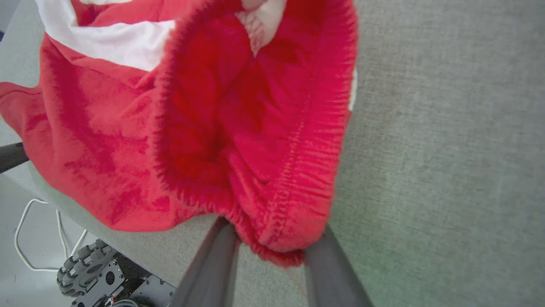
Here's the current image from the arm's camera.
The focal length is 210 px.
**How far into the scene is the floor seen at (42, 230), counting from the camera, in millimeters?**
~744 mm

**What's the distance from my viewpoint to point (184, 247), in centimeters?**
~14 cm

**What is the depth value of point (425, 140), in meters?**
~0.09 m

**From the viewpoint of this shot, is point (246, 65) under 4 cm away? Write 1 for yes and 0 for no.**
0

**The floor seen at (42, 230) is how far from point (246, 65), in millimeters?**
~1112 mm

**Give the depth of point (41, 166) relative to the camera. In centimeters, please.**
~15 cm

